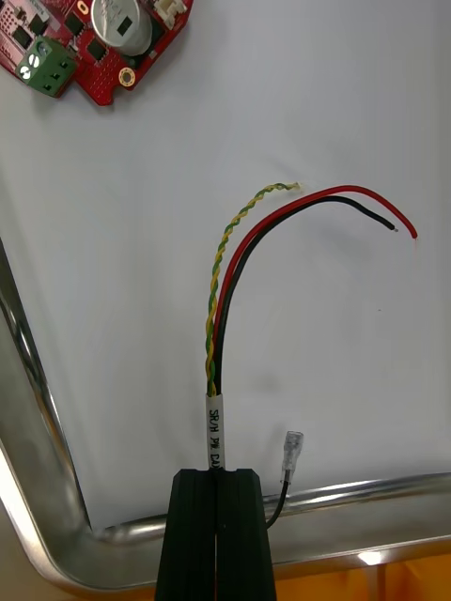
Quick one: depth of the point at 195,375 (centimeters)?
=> I'd say 17.5 centimeters.
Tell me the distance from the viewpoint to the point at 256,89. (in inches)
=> Roughly 5.6 inches.
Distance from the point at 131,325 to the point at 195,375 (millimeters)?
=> roughly 38 millimeters
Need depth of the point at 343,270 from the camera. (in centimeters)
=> Maybe 16.2 centimeters.
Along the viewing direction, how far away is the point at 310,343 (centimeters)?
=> The depth is 17.2 centimeters.
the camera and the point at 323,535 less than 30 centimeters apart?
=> Yes.
